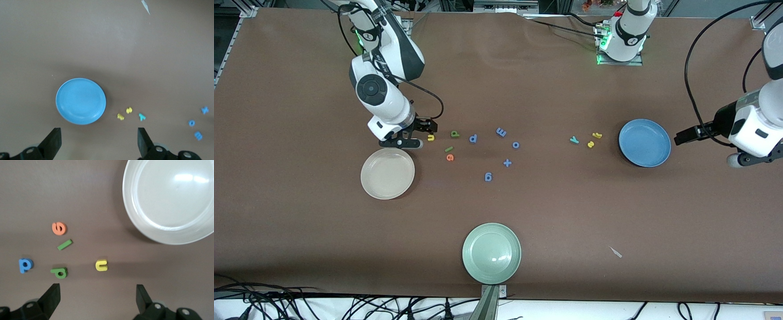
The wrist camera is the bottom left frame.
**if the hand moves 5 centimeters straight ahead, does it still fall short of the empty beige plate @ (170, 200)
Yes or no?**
yes

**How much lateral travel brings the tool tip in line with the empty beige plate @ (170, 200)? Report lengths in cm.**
right 12.6 centimeters

